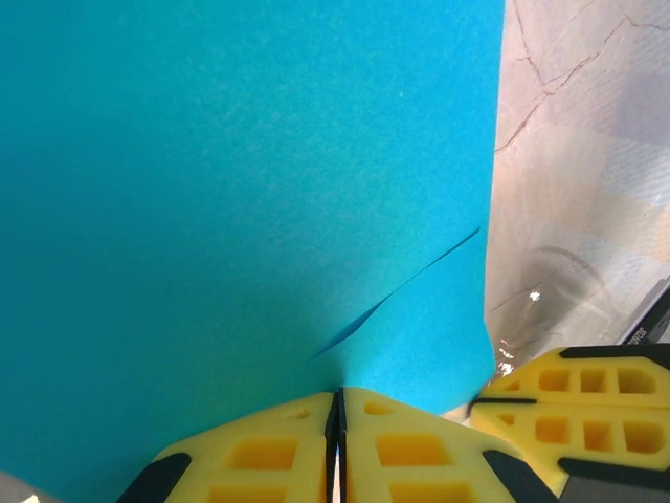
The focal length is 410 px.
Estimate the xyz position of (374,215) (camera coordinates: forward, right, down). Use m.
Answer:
(0.075, 0.008, -0.007)

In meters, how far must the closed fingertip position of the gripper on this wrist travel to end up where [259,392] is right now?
0.024

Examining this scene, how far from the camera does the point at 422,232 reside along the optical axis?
0.285 feet

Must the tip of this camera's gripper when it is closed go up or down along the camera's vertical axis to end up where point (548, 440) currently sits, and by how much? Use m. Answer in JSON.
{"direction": "down", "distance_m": 0.029}

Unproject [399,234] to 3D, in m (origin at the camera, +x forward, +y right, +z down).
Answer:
(0.082, 0.014, -0.004)

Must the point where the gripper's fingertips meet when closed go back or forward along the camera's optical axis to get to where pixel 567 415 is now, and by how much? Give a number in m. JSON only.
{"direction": "forward", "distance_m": 0.039}

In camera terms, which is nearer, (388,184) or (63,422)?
(63,422)

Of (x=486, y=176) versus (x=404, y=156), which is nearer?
(x=404, y=156)

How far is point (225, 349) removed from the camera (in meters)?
0.066

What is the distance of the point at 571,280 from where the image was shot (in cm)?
17.2

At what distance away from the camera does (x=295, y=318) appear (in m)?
0.074

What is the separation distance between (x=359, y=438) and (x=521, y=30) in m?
0.082

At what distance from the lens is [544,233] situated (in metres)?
0.131

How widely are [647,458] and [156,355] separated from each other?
13.2 centimetres

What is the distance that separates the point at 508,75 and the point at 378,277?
0.162 ft

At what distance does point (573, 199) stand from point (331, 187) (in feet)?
0.350

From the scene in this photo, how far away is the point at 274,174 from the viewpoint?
0.192 ft

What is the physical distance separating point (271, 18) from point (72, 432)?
60mm

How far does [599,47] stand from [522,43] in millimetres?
37

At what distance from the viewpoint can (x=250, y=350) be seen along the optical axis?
0.229ft

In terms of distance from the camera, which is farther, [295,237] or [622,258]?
[622,258]

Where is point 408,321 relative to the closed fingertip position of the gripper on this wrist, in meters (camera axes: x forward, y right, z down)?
(0.006, 0.018, -0.019)

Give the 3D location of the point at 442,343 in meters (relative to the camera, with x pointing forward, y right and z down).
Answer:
(0.115, 0.032, 0.025)

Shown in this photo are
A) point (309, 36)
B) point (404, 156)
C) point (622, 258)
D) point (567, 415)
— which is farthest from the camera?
point (622, 258)

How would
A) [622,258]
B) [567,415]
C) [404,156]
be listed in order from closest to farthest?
[404,156] < [567,415] < [622,258]

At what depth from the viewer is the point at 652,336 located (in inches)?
14.88

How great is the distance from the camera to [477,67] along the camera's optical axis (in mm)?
76
